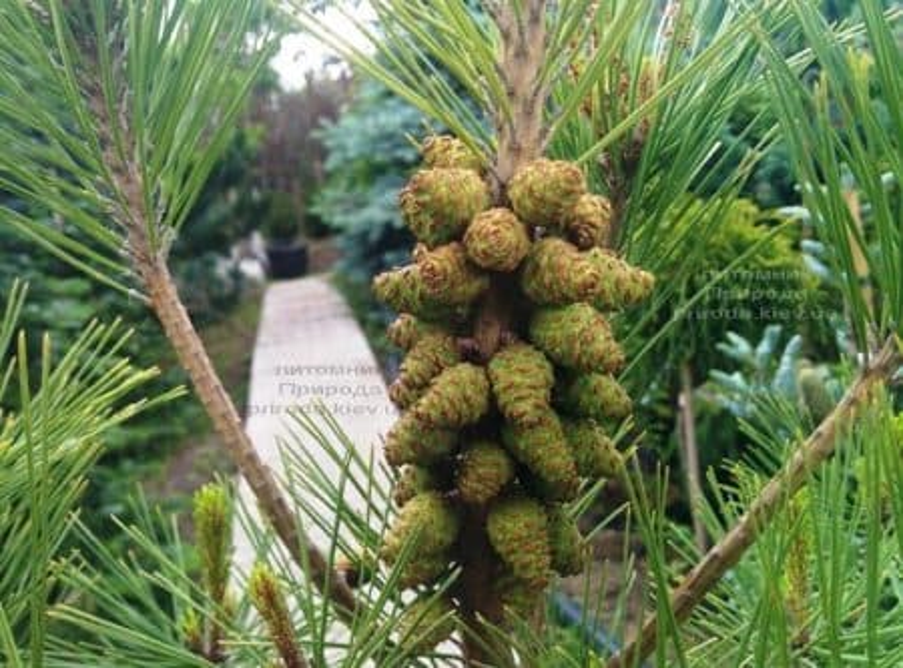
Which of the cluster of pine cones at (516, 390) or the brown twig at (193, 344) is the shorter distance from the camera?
the cluster of pine cones
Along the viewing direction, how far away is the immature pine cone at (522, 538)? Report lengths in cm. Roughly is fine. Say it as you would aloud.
fifty-seven centimetres
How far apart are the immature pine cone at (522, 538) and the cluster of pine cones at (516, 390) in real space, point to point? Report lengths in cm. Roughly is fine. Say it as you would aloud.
five centimetres
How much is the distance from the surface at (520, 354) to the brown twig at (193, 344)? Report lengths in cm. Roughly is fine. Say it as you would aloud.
fifteen centimetres
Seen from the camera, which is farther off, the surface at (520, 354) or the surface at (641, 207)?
the surface at (641, 207)
